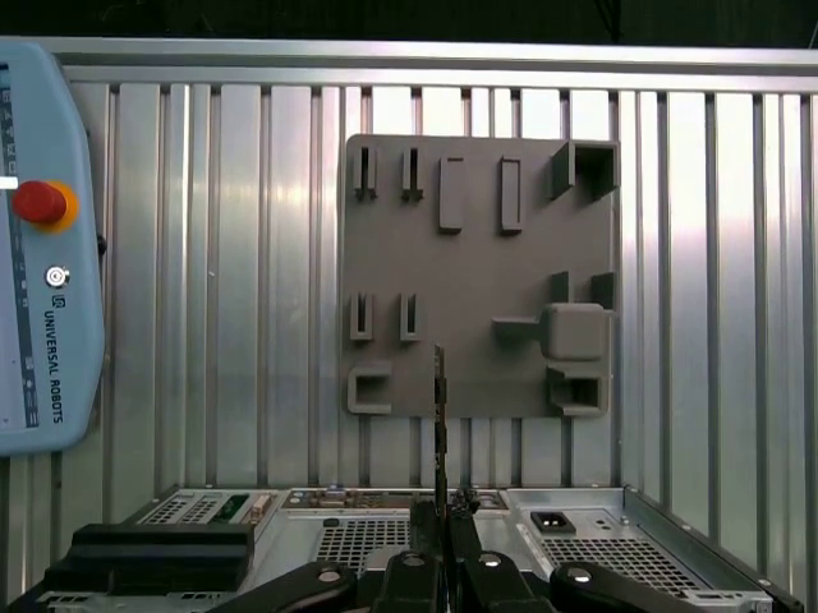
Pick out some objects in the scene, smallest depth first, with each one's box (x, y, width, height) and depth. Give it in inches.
- black plastic part: [371, 552, 74, 61]; 3.9 in
- black plastic part: [42, 525, 212, 70]; 9.6 in
- black plastic part: [625, 488, 180, 125]; 11.6 in
- black plastic part: [530, 512, 46, 23]; 14.2 in
- gray plastic fixture board: [341, 135, 279, 283]; 15.4 in

